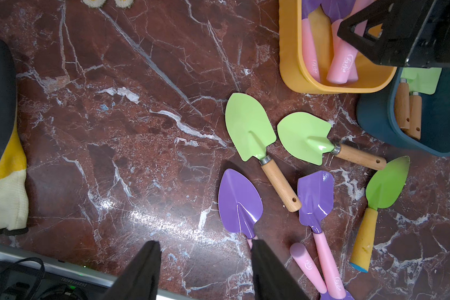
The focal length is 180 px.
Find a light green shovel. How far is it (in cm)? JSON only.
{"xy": [248, 124], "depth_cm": 28.9}
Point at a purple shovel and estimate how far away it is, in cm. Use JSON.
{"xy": [241, 207], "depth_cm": 28.8}
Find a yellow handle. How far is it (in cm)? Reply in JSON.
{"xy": [363, 247], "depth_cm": 30.7}
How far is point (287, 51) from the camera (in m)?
0.264
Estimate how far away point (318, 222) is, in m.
0.313
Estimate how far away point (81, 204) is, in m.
0.252
